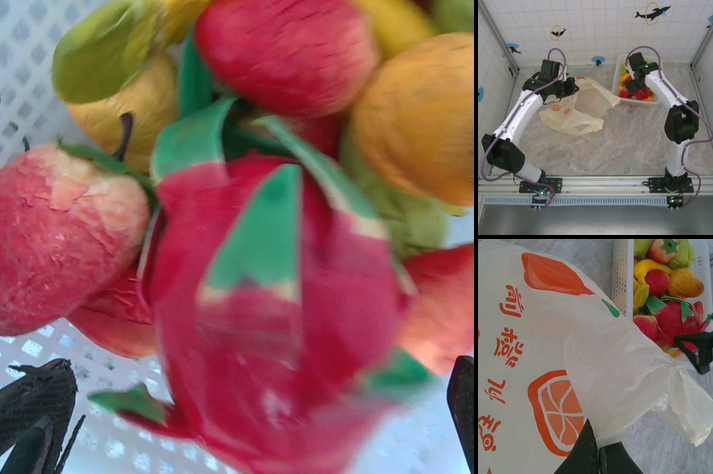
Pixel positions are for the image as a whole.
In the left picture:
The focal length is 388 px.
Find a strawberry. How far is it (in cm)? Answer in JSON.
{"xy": [46, 247], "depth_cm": 12.5}
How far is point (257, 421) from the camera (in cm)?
10.4
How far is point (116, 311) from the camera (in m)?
0.15
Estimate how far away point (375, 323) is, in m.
0.11
